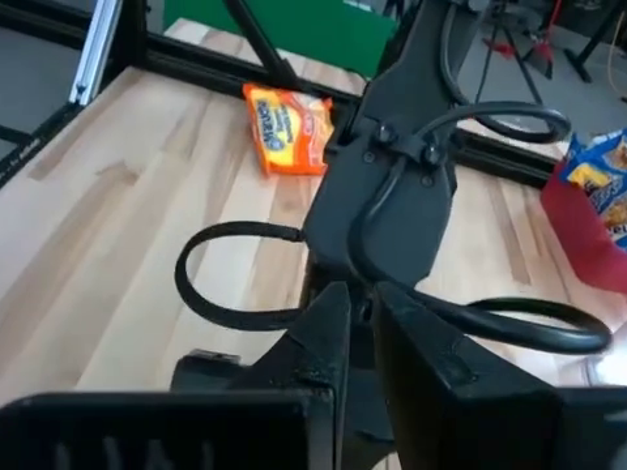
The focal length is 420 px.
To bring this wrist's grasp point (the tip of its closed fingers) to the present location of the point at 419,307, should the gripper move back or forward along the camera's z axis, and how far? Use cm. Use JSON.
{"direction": "back", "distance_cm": 2.1}

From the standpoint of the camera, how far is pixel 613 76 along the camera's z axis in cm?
393.2

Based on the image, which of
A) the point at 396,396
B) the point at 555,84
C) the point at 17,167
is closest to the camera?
the point at 396,396

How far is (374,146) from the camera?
0.670 ft

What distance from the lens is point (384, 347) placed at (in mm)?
91

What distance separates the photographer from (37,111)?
18.12 inches

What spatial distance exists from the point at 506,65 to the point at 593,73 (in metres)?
1.200

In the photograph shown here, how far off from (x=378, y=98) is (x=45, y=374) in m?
0.276

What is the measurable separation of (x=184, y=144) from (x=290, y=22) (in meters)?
1.149

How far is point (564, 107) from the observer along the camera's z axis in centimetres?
310.1

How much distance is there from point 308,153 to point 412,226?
0.317 metres

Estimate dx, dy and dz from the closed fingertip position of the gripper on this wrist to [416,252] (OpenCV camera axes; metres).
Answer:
(0.032, -0.010, 0.084)

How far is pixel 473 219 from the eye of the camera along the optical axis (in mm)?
525

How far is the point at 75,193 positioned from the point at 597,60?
5172mm

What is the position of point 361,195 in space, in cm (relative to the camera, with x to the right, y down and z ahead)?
(2.2, -1.9, 19.8)

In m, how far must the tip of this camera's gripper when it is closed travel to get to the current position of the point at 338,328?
0.031

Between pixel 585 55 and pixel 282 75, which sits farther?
pixel 585 55

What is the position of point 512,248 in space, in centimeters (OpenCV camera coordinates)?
(24.1, 1.7, 50.6)

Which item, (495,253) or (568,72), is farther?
(568,72)

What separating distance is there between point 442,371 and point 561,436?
0.027 meters

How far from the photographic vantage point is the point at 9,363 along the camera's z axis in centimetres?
28.7

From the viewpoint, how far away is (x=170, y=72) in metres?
0.567

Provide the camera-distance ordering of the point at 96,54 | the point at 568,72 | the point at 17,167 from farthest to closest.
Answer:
the point at 568,72 → the point at 96,54 → the point at 17,167

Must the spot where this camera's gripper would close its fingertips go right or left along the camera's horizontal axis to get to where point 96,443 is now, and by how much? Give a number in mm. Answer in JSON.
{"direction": "left", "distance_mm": 33}

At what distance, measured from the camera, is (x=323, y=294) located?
9.7 centimetres

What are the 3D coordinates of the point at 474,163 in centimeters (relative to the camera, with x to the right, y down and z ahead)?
(23.3, -10.3, 60.5)

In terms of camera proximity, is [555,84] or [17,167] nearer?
[17,167]
